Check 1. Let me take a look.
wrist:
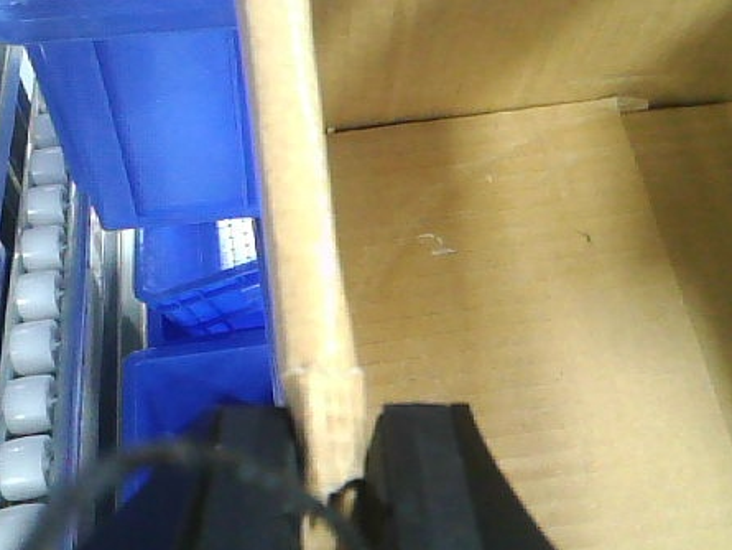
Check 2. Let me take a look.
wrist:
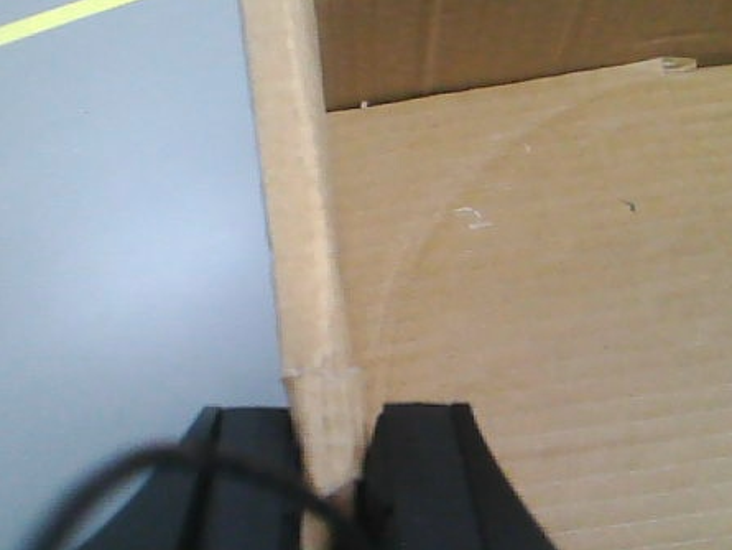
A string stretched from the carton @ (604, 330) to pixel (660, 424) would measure 38 millimetres.
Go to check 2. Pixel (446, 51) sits 321 millimetres from the camera.
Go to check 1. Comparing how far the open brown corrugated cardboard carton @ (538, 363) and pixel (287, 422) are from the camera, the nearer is pixel (287, 422).
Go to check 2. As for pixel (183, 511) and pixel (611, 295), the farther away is pixel (611, 295).
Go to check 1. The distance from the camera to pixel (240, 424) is 104 millimetres.
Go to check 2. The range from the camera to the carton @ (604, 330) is 313 millimetres.
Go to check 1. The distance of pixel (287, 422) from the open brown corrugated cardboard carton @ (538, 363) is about 214 millimetres.
